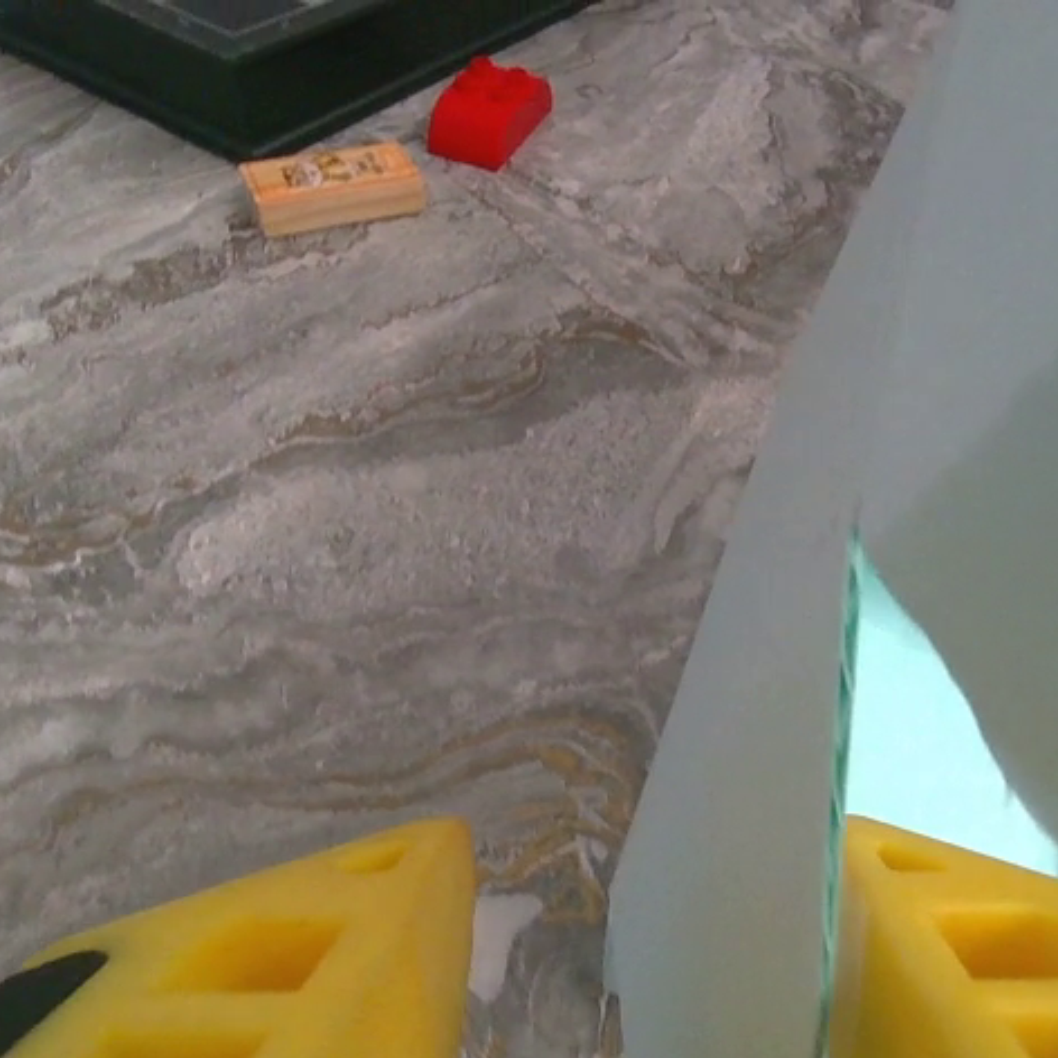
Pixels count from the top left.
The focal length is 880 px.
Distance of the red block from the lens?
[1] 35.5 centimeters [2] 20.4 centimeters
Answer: 1
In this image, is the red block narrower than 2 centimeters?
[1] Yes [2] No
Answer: 2
